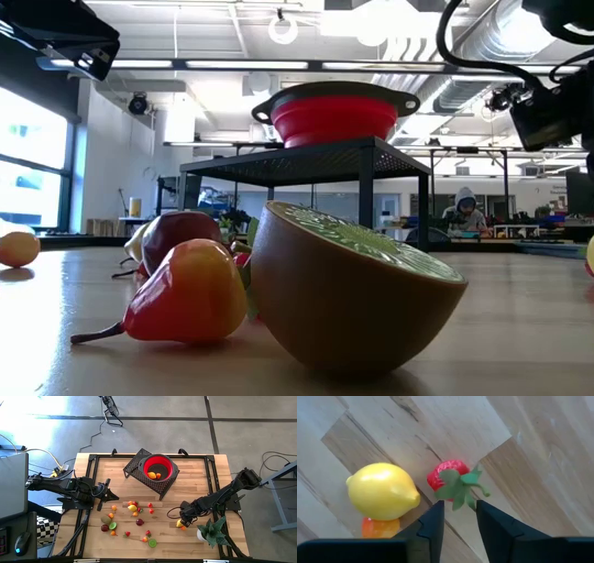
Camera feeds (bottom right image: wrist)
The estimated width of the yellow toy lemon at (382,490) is 4.5 cm.
